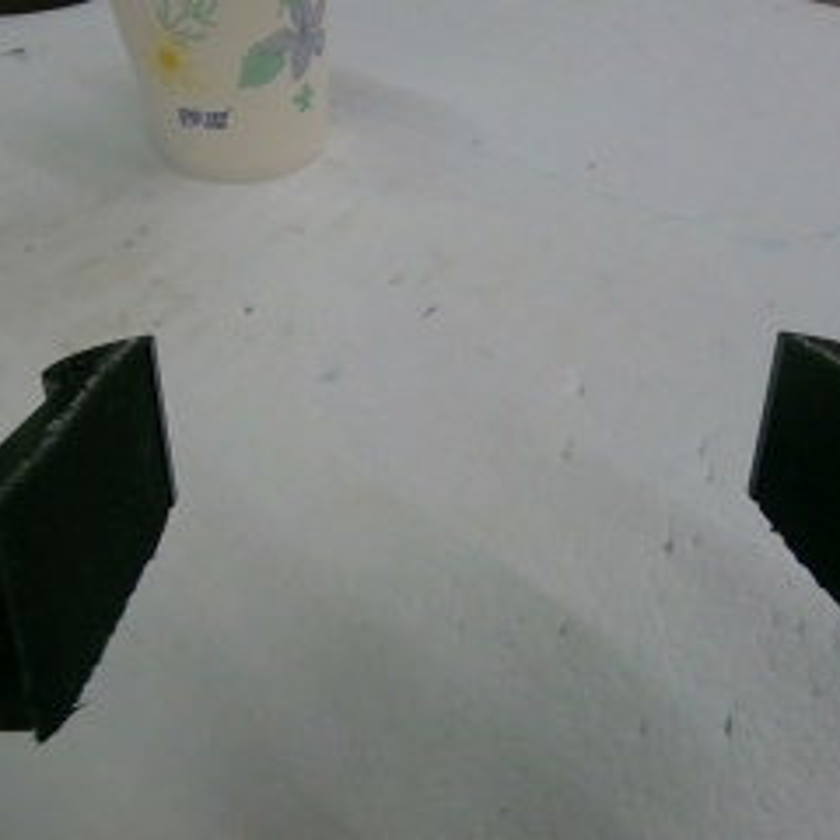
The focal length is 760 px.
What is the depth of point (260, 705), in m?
0.122
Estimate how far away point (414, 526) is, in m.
0.146
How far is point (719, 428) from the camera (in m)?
0.163
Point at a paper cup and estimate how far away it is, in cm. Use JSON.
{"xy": [225, 54], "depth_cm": 19.9}
